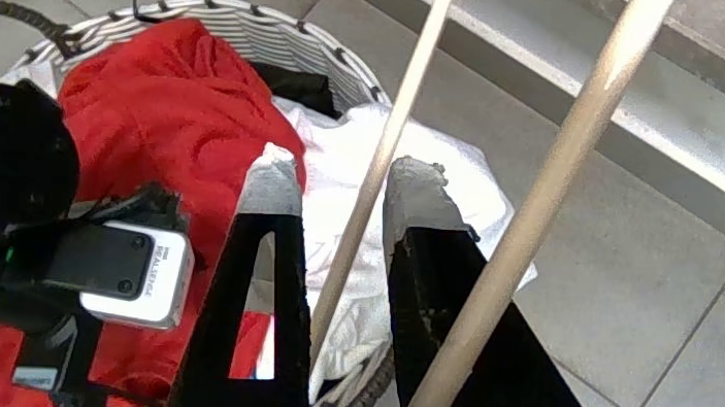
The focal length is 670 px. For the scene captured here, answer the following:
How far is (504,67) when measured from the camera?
845 mm

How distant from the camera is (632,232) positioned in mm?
859

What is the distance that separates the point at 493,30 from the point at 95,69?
493mm

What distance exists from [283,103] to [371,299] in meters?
0.17

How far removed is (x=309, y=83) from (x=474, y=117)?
36.3 centimetres

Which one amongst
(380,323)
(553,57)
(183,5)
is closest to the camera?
(380,323)

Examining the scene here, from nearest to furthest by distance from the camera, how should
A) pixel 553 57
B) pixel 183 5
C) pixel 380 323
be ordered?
pixel 380 323 < pixel 183 5 < pixel 553 57

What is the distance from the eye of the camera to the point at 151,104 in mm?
444

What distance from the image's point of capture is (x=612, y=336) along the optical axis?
83.1cm

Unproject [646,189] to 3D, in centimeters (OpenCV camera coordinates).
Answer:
(34.5, -1.8, 86.8)

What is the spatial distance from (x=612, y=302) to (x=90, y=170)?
643 mm

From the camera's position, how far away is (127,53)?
1.556ft

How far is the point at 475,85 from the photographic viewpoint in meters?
0.89

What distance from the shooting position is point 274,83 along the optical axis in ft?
1.92

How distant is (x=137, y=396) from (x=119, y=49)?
253 mm

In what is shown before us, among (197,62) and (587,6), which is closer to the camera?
(197,62)

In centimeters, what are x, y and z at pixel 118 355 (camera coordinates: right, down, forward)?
(-15.6, 9.8, 41.8)

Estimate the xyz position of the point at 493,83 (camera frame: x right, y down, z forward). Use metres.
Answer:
(0.166, -0.154, 0.890)

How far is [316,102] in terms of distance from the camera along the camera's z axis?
0.58 meters

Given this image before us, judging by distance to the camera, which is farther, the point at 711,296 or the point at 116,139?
the point at 711,296

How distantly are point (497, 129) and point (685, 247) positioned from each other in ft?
0.86

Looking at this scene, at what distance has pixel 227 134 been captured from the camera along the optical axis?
0.46m
